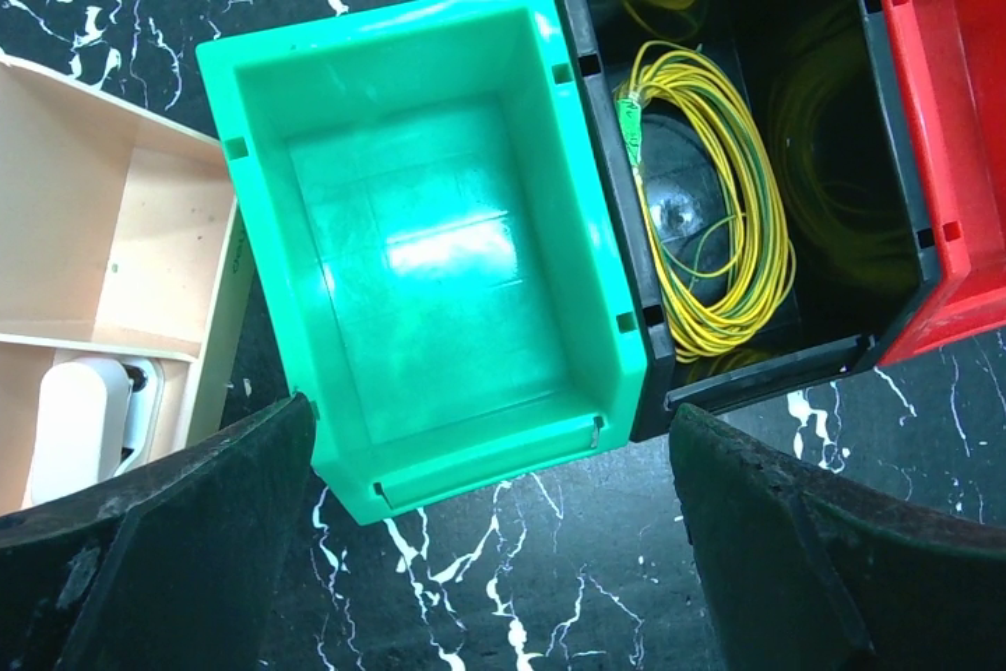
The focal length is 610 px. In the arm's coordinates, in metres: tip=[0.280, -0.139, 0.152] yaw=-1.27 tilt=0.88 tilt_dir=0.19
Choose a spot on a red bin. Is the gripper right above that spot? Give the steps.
Red bin: pixel (1005, 140)
Going straight down, the gripper lands at: (453, 378)
Gap right in the image ≈ 0.276 m
Gap up in the image ≈ 0.118 m
Image right, in the arm's axes = (cos(yaw), sin(yaw)) = (cos(-1.27), sin(-1.27)) = (0.296, -0.955)
Image up, in the arm's axes = (-sin(yaw), cos(yaw)) = (0.955, 0.296)
Move = gap right × image right + gap up × image up = 0.276 × (0.296, -0.955) + 0.118 × (0.955, 0.296) = (0.194, -0.229) m
Target = tip + move = (0.280, -0.139) + (0.194, -0.229) = (0.474, -0.368) m
Length of the move = √(0.194² + (-0.229)²) = 0.300 m
Lined up (within 0.02 m)? 0.300 ≥ 0.02, so no
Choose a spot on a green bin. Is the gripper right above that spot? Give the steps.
Green bin: pixel (431, 252)
Going straight down, the gripper lands at: (453, 378)
Gap right in the image ≈ -0.010 m
Gap up in the image ≈ 0.059 m
Image right, in the arm's axes = (cos(yaw), sin(yaw)) = (cos(-1.27), sin(-1.27)) = (0.296, -0.955)
Image up, in the arm's axes = (-sin(yaw), cos(yaw)) = (0.955, 0.296)
Move = gap right × image right + gap up × image up = -0.010 × (0.296, -0.955) + 0.059 × (0.955, 0.296) = (0.053, 0.027) m
Target = tip + move = (0.280, -0.139) + (0.053, 0.027) = (0.333, -0.112) m
Length of the move = √(0.053² + 0.027²) = 0.059 m
Lined up (within 0.02 m)? 0.059 ≥ 0.02, so no
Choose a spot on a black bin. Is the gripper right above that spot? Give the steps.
Black bin: pixel (766, 379)
Going straight down, the gripper lands at: (453, 378)
Gap right in the image ≈ 0.132 m
Gap up in the image ≈ 0.001 m
Image right, in the arm's axes = (cos(yaw), sin(yaw)) = (cos(-1.27), sin(-1.27)) = (0.296, -0.955)
Image up, in the arm's axes = (-sin(yaw), cos(yaw)) = (0.955, 0.296)
Move = gap right × image right + gap up × image up = 0.132 × (0.296, -0.955) + 0.001 × (0.955, 0.296) = (0.040, -0.126) m
Target = tip + move = (0.280, -0.139) + (0.040, -0.126) = (0.320, -0.265) m
Length of the move = √(0.040² + (-0.126)²) = 0.132 m
Lined up (within 0.02 m)? 0.132 ≥ 0.02, so no
